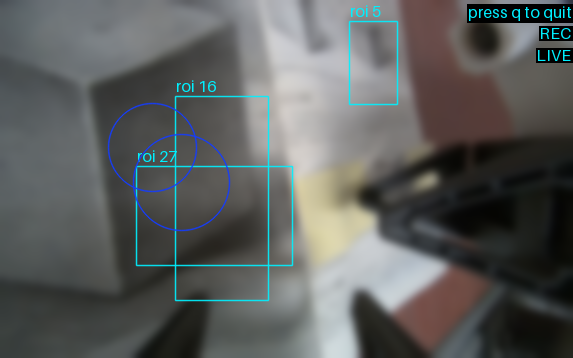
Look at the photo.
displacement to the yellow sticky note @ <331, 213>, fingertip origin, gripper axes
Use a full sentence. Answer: The TCP reaches the yellow sticky note @ <331, 213> after a tool-frame translation of 3.5 cm right, 0.4 cm up and 5.6 cm forward.
